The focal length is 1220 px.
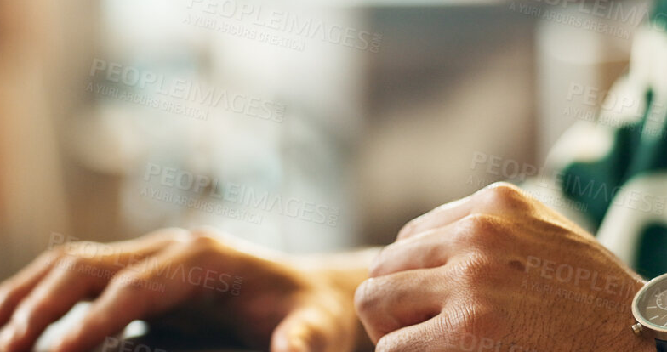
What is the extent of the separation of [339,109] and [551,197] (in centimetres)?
284

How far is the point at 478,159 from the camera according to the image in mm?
4122

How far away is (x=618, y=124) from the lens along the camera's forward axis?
119 cm

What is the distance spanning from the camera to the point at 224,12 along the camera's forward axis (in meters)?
3.94

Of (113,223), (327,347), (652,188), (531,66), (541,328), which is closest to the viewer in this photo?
(541,328)

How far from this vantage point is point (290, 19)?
405cm

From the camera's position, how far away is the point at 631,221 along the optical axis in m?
1.12

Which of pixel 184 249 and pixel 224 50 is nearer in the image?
pixel 184 249

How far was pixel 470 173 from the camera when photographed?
4.13 metres

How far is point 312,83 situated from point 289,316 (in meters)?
3.23

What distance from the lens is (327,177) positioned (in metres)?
4.08

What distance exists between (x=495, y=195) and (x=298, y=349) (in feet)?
0.52

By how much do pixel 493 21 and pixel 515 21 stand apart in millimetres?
79

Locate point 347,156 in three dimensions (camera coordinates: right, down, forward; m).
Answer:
(0.04, -0.07, 4.04)

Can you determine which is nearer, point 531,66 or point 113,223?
point 113,223

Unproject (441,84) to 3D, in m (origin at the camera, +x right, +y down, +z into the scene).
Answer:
(0.35, -0.30, 4.07)

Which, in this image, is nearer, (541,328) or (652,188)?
(541,328)

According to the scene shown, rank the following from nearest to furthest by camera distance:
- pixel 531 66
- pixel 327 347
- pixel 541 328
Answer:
pixel 541 328
pixel 327 347
pixel 531 66

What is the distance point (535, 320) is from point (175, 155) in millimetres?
3117

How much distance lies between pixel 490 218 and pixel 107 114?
9.72 feet

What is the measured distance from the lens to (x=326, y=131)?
4.06 m

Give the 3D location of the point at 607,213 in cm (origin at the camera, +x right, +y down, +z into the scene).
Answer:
(26, 4, 117)

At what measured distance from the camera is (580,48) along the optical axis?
13.0 ft
